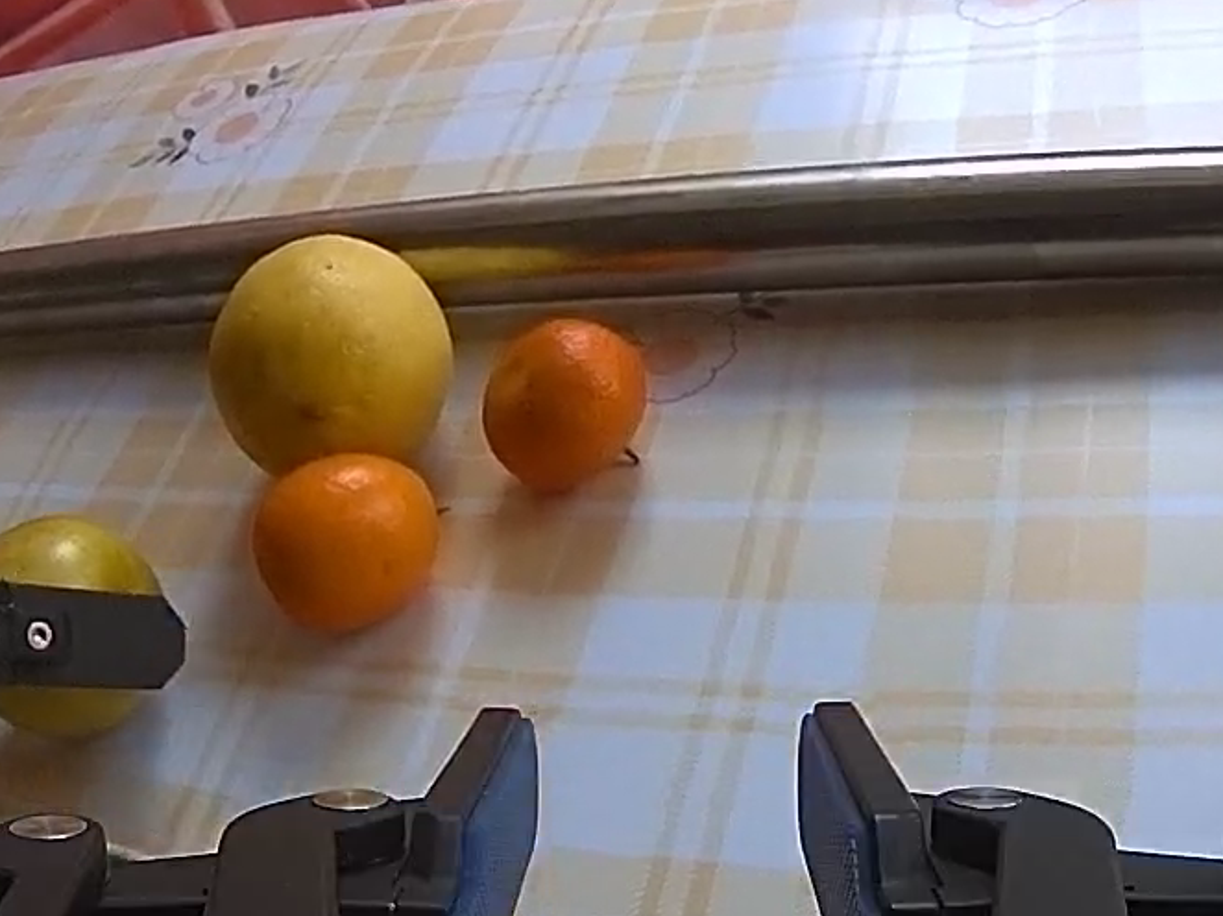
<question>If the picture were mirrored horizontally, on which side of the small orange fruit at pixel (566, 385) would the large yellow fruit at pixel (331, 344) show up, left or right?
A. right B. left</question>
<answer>A</answer>
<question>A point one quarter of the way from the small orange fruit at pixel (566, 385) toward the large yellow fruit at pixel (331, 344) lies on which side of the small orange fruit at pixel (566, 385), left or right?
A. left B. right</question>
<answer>A</answer>
